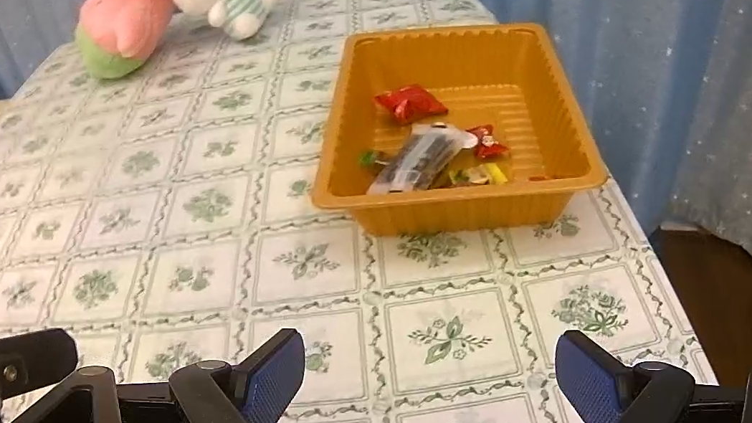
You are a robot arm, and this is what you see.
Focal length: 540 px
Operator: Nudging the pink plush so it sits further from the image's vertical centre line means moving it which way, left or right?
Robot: Left.
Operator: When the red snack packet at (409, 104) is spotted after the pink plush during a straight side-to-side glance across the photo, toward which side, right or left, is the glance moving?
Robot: Right.
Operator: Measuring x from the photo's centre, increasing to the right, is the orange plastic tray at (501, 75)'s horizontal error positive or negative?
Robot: Positive.
